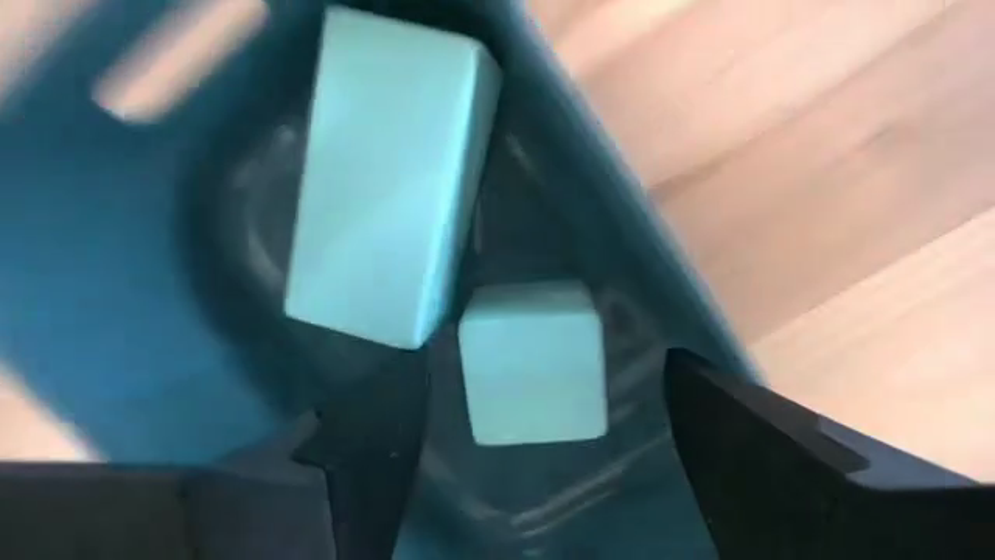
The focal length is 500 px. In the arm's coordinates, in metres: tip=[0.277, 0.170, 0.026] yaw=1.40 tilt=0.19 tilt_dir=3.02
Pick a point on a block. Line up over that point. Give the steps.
Block: pixel (530, 324)
Going straight down, the gripper lands at: (548, 372)
Gap right in the picture ≈ -0.004 m
Gap up in the picture ≈ 0.012 m
Picture right, in the arm's axes = (cos(yaw), sin(yaw)) = (cos(1.40), sin(1.40)) = (0.170, 0.985)
Picture up, in the arm's axes = (-sin(yaw), cos(yaw)) = (-0.985, 0.170)
Move = gap right × picture right + gap up × picture up = -0.004 × (0.170, 0.985) + 0.012 × (-0.985, 0.170) = (-0.013, -0.002) m
New position = tip + move = (0.277, 0.170) + (-0.013, -0.002) = (0.264, 0.168) m
Distance to move = √((-0.013)² + (-0.002)²) = 0.013 m
Already lined up (within 0.02 m)? 0.013 < 0.02, so yes
